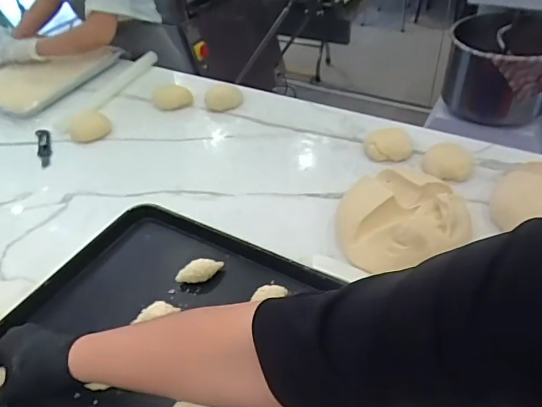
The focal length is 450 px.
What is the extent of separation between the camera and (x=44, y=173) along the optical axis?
1.053 meters

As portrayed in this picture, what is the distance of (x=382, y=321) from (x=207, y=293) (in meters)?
0.414

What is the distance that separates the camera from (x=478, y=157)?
94.3cm

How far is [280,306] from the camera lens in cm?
40.3

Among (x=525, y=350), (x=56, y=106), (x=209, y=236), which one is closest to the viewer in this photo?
(x=525, y=350)

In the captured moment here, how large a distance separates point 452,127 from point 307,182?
102.9 centimetres

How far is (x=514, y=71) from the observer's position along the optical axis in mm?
1523

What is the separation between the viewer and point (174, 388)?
437mm

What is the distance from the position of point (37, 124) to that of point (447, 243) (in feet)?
3.609

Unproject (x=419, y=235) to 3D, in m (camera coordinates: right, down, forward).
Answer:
(0.230, 0.050, 0.695)

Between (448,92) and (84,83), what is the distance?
4.749 feet

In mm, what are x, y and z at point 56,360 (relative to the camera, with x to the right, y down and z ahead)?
(-241, 175, 502)

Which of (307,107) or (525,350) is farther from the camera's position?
(307,107)

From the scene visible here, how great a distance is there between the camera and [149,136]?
1.114 m

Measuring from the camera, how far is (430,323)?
0.281 metres

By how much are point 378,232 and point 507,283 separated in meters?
0.441

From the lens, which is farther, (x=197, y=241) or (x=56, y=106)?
(x=56, y=106)

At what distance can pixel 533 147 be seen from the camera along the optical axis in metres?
1.791

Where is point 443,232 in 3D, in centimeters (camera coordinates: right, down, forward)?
(27.2, 4.6, 70.7)

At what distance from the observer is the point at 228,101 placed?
1185mm

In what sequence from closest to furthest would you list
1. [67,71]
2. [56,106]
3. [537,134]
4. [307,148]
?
[307,148], [56,106], [67,71], [537,134]

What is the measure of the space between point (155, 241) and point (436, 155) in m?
0.602

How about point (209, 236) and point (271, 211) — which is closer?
point (209, 236)
